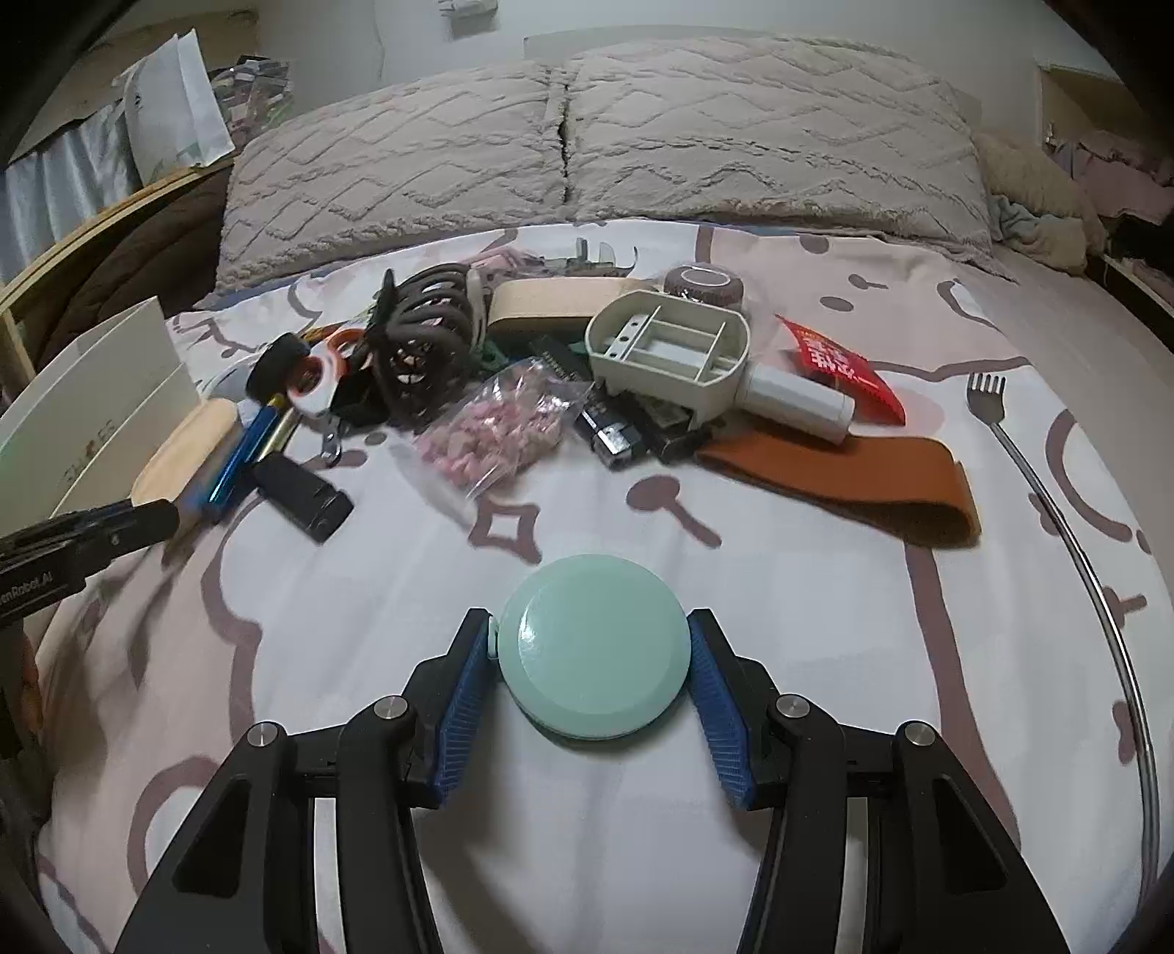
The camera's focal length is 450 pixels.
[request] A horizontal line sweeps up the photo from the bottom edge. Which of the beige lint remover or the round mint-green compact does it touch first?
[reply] the round mint-green compact
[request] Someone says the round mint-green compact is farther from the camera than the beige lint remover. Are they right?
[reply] no
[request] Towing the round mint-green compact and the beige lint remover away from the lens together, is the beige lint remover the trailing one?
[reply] no
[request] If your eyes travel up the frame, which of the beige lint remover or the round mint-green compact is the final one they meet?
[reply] the beige lint remover
